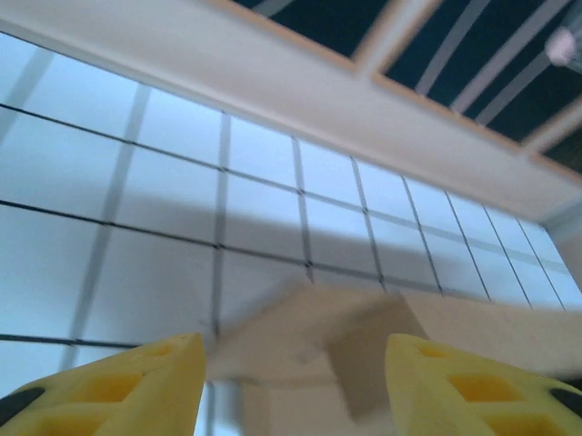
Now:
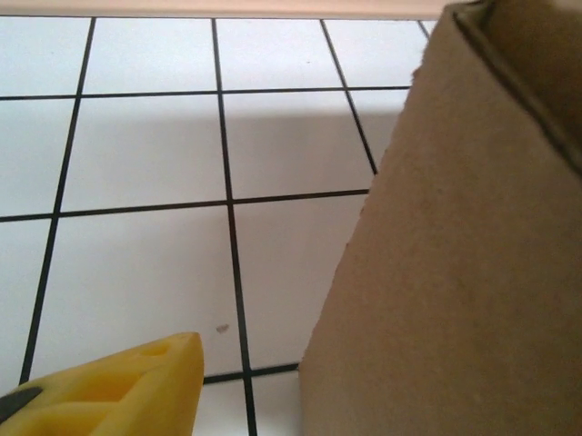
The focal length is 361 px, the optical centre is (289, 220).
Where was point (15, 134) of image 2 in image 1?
[82, 157]
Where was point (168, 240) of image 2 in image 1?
[178, 260]
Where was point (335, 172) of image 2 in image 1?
[284, 245]
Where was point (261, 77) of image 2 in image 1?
[251, 167]
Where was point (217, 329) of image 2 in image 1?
[200, 322]
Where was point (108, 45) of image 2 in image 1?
[153, 110]
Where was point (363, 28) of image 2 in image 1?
[319, 153]
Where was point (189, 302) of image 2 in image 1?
[185, 303]
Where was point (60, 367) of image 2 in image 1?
[102, 322]
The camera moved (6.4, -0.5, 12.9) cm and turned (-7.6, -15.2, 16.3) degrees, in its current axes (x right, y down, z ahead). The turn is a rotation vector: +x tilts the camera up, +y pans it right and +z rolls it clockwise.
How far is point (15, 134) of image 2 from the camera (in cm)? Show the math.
Match in image 1: (82, 157)
Lens distortion: small
Corrected for the turn = (82, 157) rotated by (7.6, 15.2, -16.3) degrees = (176, 160)
Disparity in x = 176 - 15 = 161 px
Pixels from centre = 176 - 289 = -113 px
Depth = (focal length × move right - pixels from centre × move ahead) / disparity = (361 × 6.4 - (-113) × 12.9) / 161 = (2310.4 - (-1457.7)) / 161 = 3768.1 / 161 = 23.4 cm
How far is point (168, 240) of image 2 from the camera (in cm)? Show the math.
Match in image 1: (178, 260)
Lens distortion: small
Corrected for the turn = (178, 260) rotated by (7.6, 15.2, -16.3) degrees = (285, 227)
Disparity in x = 285 - 168 = 117 px
Pixels from centre = 285 - 289 = -4 px
Depth = (focal length × move right - pixels from centre × move ahead) / disparity = (361 × 6.4 - (-4) × 12.9) / 117 = (2310.4 - (-51.6)) / 117 = 2362 / 117 = 20.2 cm
